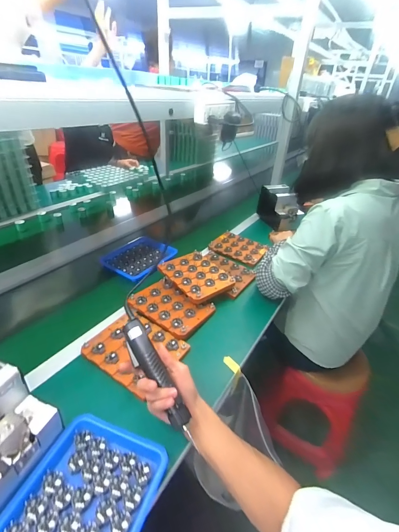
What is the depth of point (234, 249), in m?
0.99
